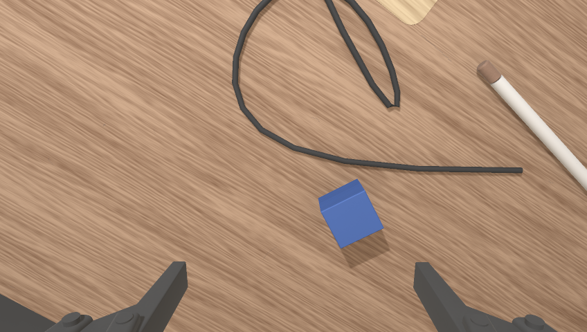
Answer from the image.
[INFO] the pen at (533, 121) distance from viewpoint: 22.9 cm
[INFO] the block at (349, 214) distance from viewpoint: 22.3 cm
[INFO] the spot at pixel (541, 209) distance from viewpoint: 25.2 cm
[INFO] the spot at pixel (237, 32) distance from viewpoint: 22.7 cm
[INFO] the spot at pixel (513, 284) distance from viewpoint: 26.6 cm
[INFO] the spot at pixel (25, 292) distance from viewpoint: 27.3 cm
[INFO] range to the spot at pixel (579, 21): 22.3 cm
[INFO] camera-to-spot at pixel (84, 173) distance: 25.0 cm
